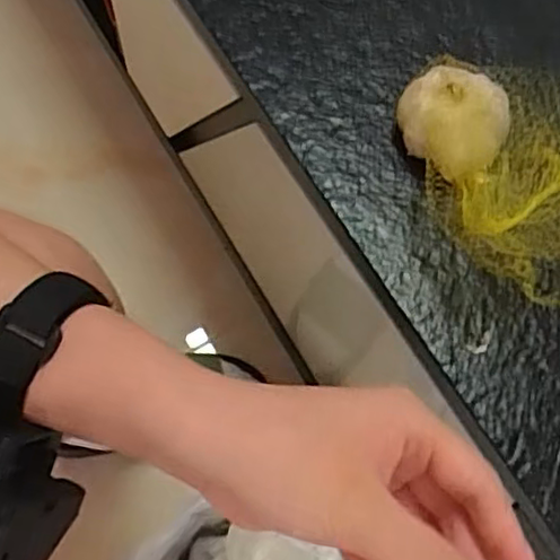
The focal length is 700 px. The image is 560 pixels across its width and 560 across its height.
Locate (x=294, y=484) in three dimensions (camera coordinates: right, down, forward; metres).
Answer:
(0.006, 0.066, 0.247)

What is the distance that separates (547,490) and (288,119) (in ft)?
0.814

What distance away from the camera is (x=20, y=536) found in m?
0.265

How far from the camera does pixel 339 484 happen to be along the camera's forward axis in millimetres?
247

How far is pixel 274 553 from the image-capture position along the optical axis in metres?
0.557

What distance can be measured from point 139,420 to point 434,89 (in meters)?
0.250

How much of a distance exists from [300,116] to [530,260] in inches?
6.42

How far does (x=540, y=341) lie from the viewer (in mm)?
385

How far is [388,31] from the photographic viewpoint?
18.16 inches

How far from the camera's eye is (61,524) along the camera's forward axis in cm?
28.2

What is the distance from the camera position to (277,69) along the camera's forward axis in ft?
1.448

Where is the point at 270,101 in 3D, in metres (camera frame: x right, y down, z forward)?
(-0.005, -0.114, 0.429)

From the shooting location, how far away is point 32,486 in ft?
0.897

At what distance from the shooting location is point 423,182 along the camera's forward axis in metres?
0.414

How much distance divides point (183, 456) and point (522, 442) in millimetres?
191

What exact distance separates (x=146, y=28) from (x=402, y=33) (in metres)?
0.264

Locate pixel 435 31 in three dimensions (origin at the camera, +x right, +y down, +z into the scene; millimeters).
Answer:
(110, -177, 467)

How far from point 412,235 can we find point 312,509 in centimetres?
19.9
